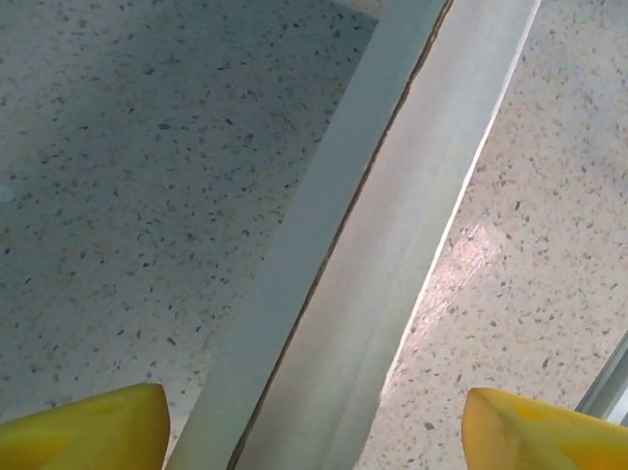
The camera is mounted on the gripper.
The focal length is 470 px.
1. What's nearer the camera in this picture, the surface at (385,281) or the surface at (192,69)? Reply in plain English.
In the depth comparison of the surface at (385,281) and the surface at (192,69), the closer one is the surface at (385,281).
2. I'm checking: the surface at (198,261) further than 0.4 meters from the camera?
nope
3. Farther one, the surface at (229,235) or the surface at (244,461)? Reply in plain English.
Of the surface at (229,235) and the surface at (244,461), the more remote from the camera is the surface at (229,235).
